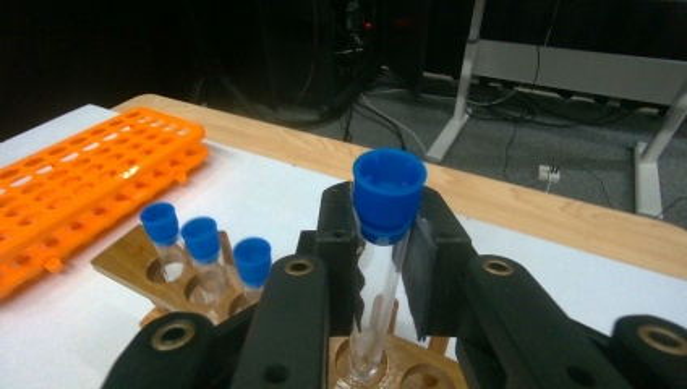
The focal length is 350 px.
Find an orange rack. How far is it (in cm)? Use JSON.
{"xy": [85, 182], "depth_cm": 32.2}
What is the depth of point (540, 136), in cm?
156.9
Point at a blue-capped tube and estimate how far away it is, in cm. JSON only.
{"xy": [389, 172], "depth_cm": 7.0}
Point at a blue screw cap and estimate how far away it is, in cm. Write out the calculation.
Location: (157, 214)
Opposite edges: (154, 205), (167, 243)
Size in the image = √((167 − 154)² + (243 − 205)²) = 40 px
Real size ≈ 2.0 cm
Depth = focal length × real size / size in the image = 350 × 2.0 / 40 = 17.5 cm
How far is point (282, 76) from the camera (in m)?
1.539
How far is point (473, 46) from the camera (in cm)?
143.0
